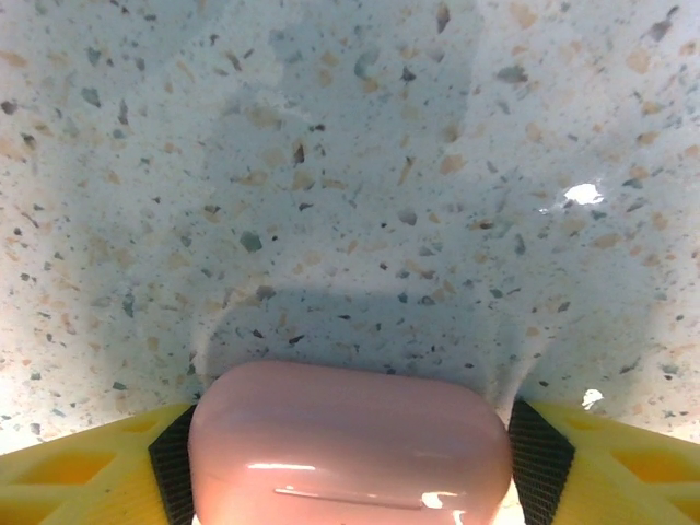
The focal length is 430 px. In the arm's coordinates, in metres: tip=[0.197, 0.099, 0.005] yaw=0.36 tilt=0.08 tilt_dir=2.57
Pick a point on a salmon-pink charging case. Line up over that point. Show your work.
Salmon-pink charging case: pixel (298, 443)
Going straight down, the gripper lands at: (357, 425)
Error right in the image ≈ -0.009 m
Error up in the image ≈ 0.012 m (measured parallel to the ground, though from here the point appears below the landing spot)
Image right, in the arm's axes = (cos(yaw), sin(yaw)) = (cos(0.36), sin(0.36)) = (0.936, 0.352)
Image up, in the arm's axes = (-sin(yaw), cos(yaw)) = (-0.352, 0.936)
Move = error right × image right + error up × image up = -0.009 × (0.936, 0.352) + 0.012 × (-0.352, 0.936) = (-0.013, 0.008) m
Target = tip + move = (0.197, 0.099) + (-0.013, 0.008) = (0.184, 0.107) m
Length of the move = √((-0.013)² + 0.008²) = 0.015 m
Already lined up (within 0.02 m)? 0.015 < 0.02, so yes
